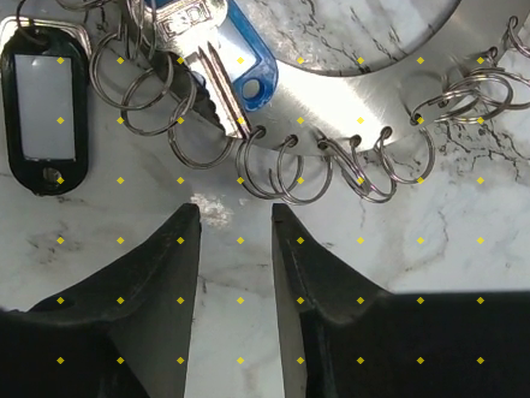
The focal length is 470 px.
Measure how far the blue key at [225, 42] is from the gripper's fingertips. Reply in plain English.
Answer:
I'd put it at 2.1 in.
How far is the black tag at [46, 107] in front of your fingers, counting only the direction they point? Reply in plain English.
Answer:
Something like 0.6 in.
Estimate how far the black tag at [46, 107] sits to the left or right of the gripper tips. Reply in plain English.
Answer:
2.0 in left to line up with the black tag at [46, 107].
